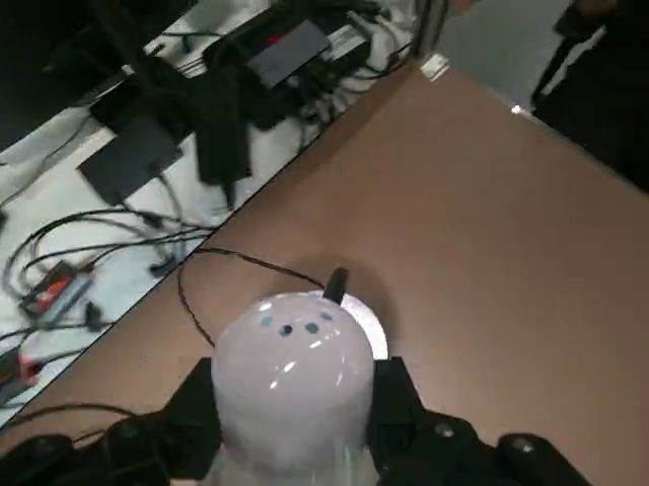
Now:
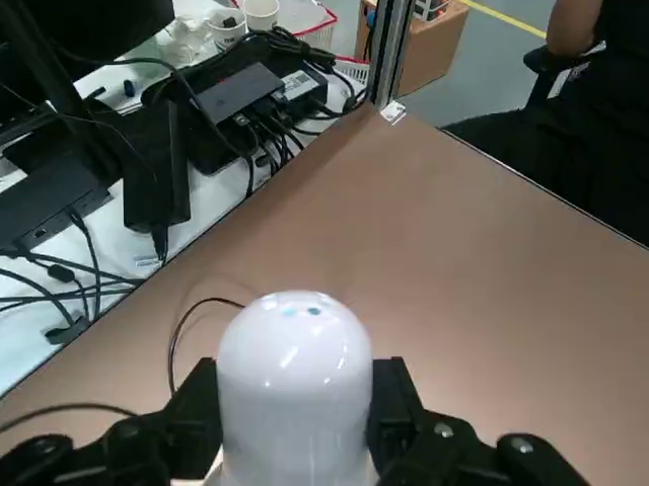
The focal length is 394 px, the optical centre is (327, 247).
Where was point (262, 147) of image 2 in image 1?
[312, 106]
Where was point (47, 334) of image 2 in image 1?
[150, 269]
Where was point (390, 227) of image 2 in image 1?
[426, 183]
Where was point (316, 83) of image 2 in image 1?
[361, 39]
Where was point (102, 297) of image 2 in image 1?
[187, 241]
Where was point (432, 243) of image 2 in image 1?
[462, 199]
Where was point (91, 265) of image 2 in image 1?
[173, 216]
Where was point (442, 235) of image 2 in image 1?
[472, 191]
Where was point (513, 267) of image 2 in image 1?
[534, 222]
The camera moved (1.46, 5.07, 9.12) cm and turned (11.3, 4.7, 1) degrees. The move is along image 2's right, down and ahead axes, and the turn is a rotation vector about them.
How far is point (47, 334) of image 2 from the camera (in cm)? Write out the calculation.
In image 1: (150, 269)
Lens distortion: small
Corrected for the turn = (150, 269) rotated by (-11.3, -4.7, -1) degrees = (104, 355)
Parallax in x = 104 - 47 = 57 px
Pixels from centre = 104 - 327 = -223 px
Depth = (focal length · move right - pixels from centre · move ahead) / parallax = (394 · 1.46 - (-223) · 9.12) / 57 = (575.24 - (-2033.76)) / 57 = 2609 / 57 = 45.8 cm
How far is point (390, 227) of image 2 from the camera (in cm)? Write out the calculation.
In image 1: (426, 183)
Lens distortion: small
Corrected for the turn = (426, 183) rotated by (-11.3, -4.7, -1) degrees = (391, 260)
Parallax in y = 260 - 227 = 33 px
Pixels from centre = 260 - 247 = 13 px
Depth = (focal length · move down - pixels from centre · move ahead) / parallax = (394 · 5.07 - 13 · 9.12) / 33 = (1997.58 - 118.56) / 33 = 1879.02 / 33 = 56.9 cm
